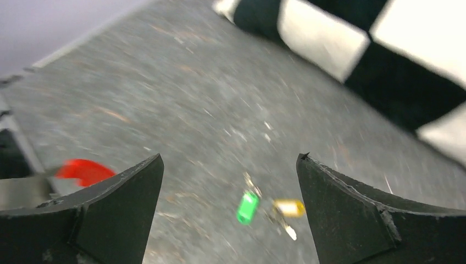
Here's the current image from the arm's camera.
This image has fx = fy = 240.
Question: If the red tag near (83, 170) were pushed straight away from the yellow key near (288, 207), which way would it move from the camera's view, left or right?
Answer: left

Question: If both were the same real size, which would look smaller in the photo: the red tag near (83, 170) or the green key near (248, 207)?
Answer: the green key

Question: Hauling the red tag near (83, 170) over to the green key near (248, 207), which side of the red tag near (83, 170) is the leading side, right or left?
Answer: right

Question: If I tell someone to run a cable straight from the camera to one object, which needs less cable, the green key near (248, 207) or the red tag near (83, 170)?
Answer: the red tag

